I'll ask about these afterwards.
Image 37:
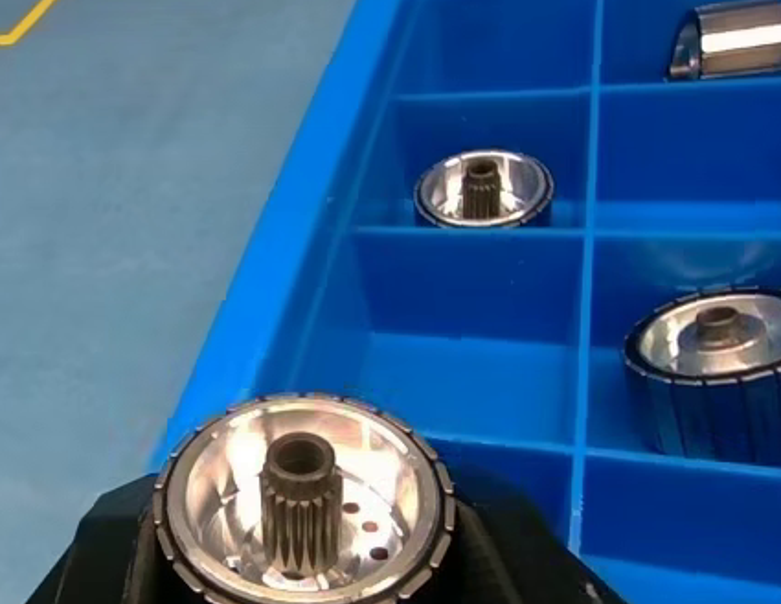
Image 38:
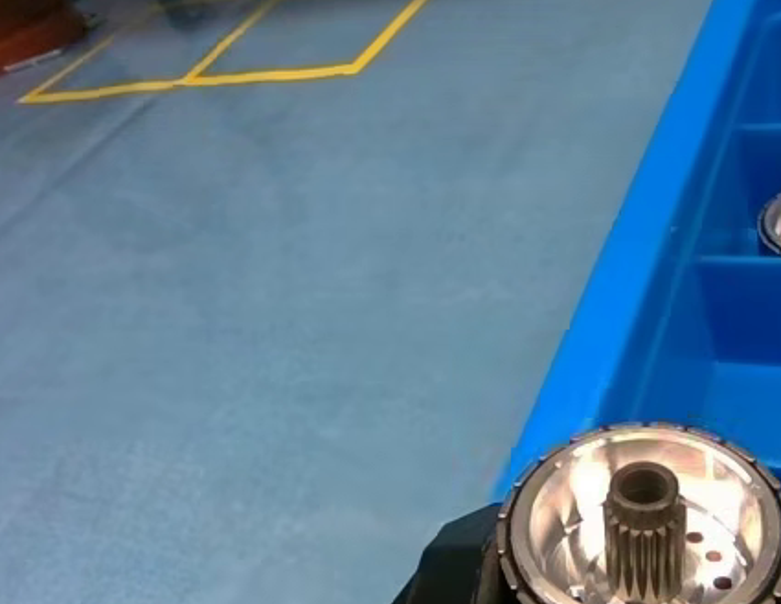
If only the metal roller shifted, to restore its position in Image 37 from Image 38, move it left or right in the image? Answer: left
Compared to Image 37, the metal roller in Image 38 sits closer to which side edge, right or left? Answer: right
